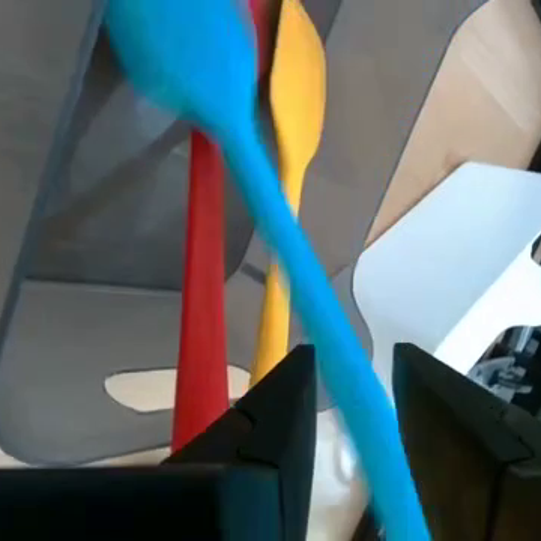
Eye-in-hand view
if the hand moves 2.7in straight ahead, does it still fall short of the blue spoon at column 182, row 60
Answer yes or no.

No.

Is the red utensil at column 203, row 301 found on the right side of the jaws from the camera's view? Answer yes or no.

No.

